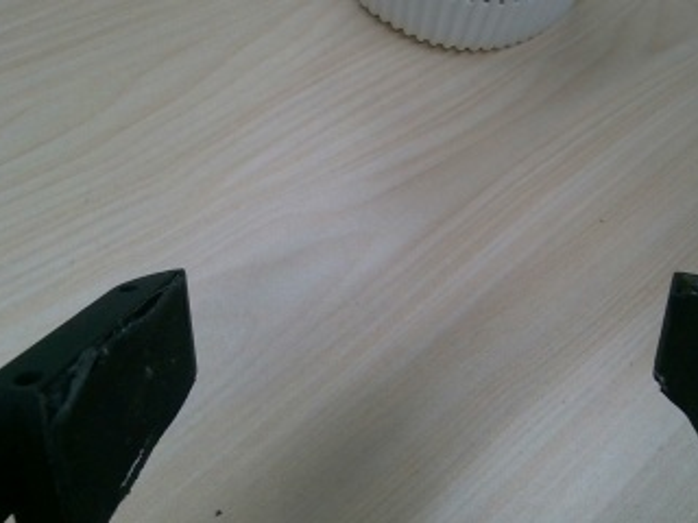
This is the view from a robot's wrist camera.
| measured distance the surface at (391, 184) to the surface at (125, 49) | 5.8 inches |
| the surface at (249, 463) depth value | 6.4 inches |
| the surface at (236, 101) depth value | 9.0 inches |
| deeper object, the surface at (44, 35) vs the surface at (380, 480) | The surface at (44, 35) |
